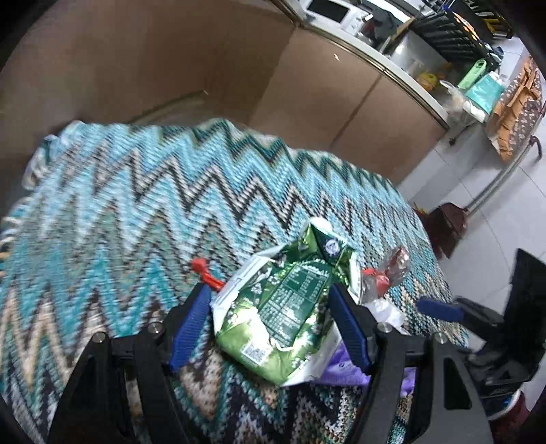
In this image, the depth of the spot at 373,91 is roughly 742mm.
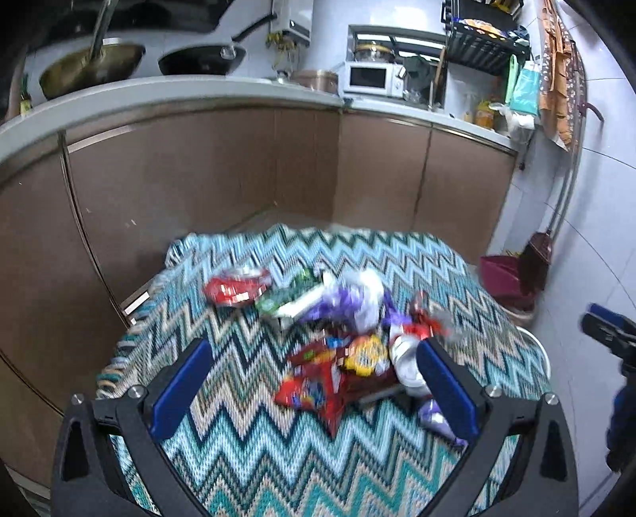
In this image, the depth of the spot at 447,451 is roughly 172mm.
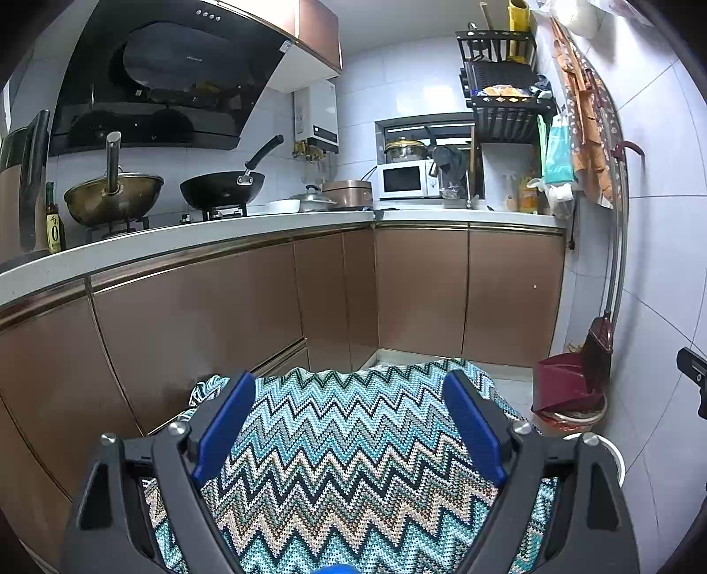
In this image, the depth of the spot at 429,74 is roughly 1334mm.
